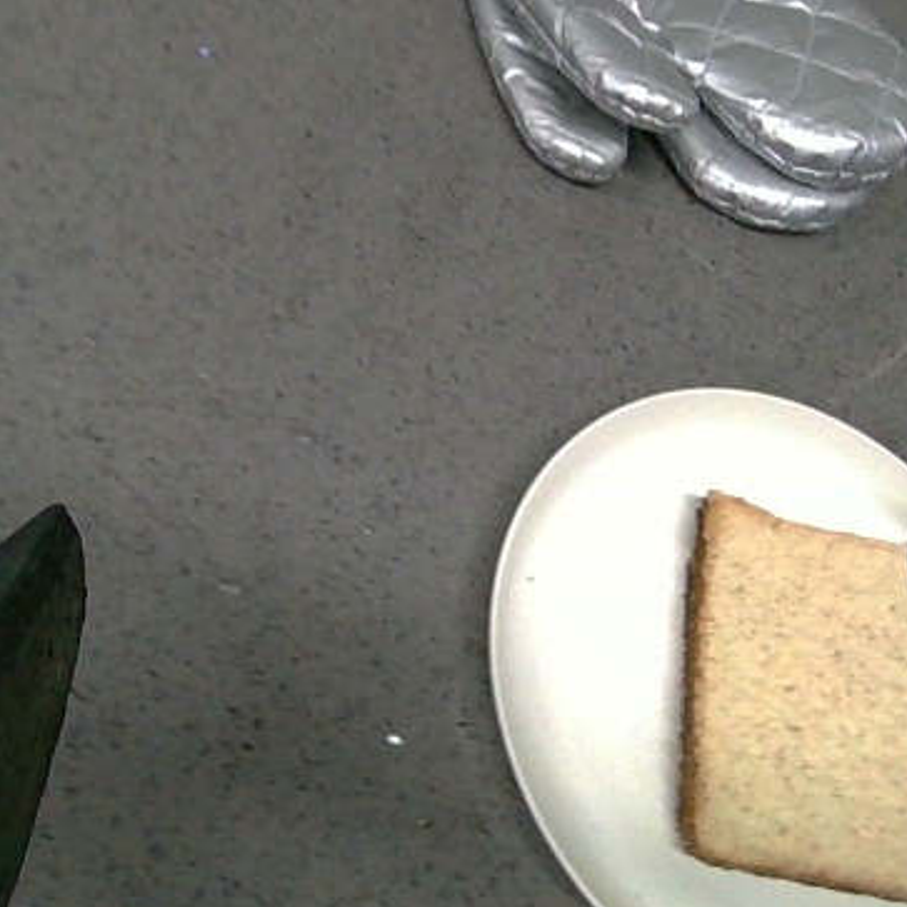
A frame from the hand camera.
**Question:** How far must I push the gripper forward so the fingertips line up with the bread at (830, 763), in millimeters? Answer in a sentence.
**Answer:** Measured along the approach axis, the fingertips are short of the bread at (830, 763) by 108 mm.

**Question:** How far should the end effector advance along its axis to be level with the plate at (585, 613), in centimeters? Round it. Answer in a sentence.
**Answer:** For the fingertips to be even with the plate at (585, 613), the arm must advance 15 cm.

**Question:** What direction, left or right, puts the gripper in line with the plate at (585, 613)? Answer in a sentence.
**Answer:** Measured against the claw, the plate at (585, 613) lies right.

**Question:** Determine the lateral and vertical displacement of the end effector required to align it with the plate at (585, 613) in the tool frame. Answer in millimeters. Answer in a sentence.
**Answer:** The in-plane displacement from the gripper axis to the plate at (585, 613) amounts to 50 mm right and 158 mm down.

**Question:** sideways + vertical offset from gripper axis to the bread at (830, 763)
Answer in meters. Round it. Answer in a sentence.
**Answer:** To line the gripper up with the bread at (830, 763) in its own frame, it should move 0.12 m right and 0.18 m down.

